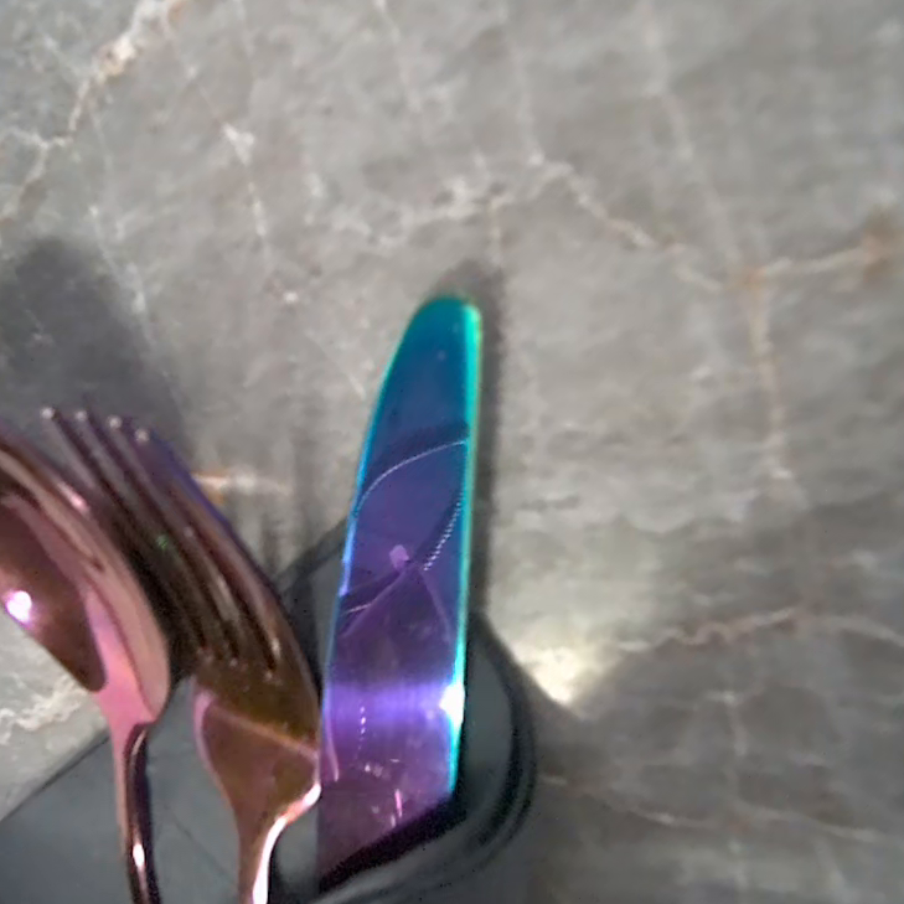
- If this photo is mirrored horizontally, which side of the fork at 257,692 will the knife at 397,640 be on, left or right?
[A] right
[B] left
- [B] left
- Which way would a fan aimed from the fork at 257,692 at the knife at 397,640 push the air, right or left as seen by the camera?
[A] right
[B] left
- [A] right
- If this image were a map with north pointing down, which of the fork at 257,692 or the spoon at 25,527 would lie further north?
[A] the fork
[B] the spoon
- [A] the fork
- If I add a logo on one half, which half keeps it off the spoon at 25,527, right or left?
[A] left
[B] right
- [B] right
